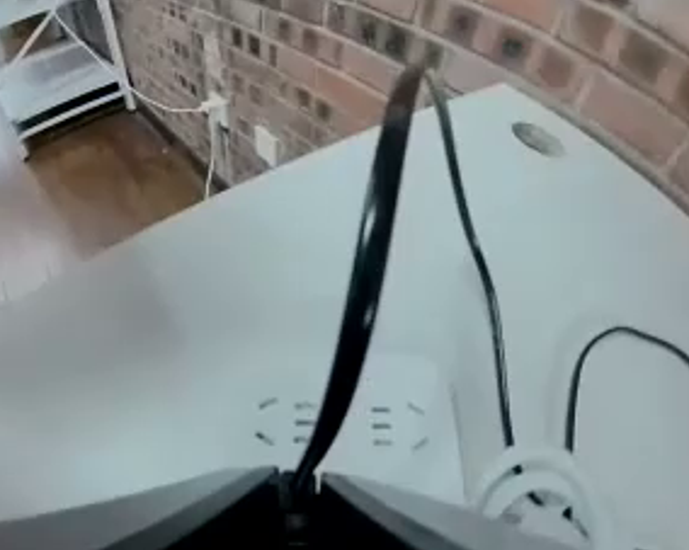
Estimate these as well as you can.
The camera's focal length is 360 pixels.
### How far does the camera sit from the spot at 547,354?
Around 8.0 inches.

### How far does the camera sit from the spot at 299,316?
Around 7.7 inches.

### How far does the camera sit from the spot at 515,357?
Around 7.8 inches.

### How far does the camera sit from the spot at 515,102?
Around 15.7 inches.

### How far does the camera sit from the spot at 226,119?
Around 40.2 inches.

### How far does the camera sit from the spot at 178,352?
Around 6.8 inches.

